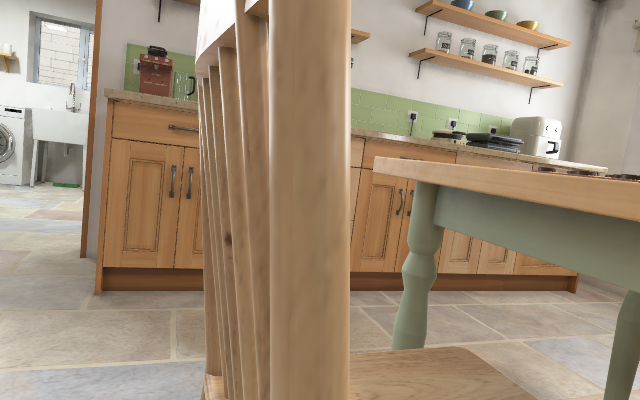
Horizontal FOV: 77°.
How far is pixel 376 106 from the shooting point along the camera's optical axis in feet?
9.081

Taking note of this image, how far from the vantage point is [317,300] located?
5.27 inches

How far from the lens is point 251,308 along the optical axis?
10.29 inches

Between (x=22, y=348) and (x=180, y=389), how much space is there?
1.870ft

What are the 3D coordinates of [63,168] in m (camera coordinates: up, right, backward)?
(0.386, -3.145, -4.961)

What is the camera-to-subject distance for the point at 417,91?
9.413ft

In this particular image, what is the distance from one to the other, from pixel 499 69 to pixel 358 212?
1576 mm

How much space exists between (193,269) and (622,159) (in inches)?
124.42

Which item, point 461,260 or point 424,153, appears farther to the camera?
point 461,260

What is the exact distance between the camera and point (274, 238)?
0.137 metres

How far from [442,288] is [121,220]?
6.144 ft

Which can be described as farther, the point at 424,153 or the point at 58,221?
the point at 58,221

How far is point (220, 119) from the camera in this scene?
0.300 m

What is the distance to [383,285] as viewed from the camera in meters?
2.391

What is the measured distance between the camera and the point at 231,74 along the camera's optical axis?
234 mm

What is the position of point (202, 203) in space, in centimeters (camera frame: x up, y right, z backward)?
(-0.4, -14.1, -48.7)

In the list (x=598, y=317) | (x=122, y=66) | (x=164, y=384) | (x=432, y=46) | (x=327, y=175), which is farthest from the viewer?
(x=432, y=46)

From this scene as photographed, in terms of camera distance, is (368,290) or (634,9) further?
(634,9)

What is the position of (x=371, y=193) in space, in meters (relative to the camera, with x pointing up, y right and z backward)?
(0.036, 0.282, -2.212)

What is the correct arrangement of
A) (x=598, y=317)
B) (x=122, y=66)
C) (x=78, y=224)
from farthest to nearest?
(x=78, y=224)
(x=598, y=317)
(x=122, y=66)

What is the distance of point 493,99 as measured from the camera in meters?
3.105

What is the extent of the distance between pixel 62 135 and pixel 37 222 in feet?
6.084

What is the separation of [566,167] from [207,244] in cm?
280.7
